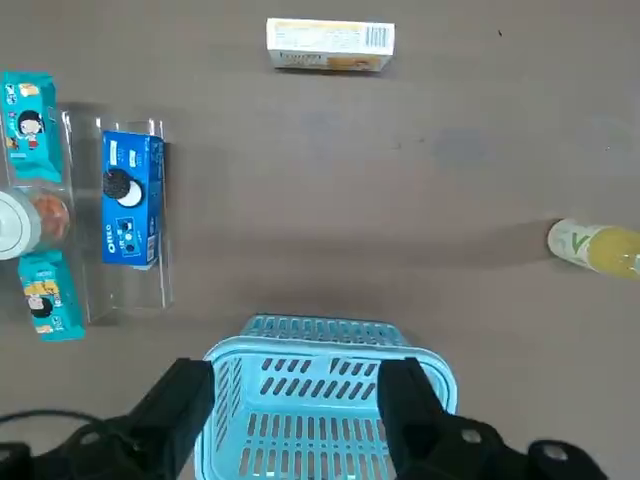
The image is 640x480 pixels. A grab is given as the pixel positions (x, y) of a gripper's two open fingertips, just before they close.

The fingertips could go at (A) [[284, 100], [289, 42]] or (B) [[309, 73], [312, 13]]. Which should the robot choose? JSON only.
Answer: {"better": "B", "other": "finger_hits_object"}

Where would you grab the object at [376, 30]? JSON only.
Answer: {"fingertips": [[324, 12], [335, 75]]}

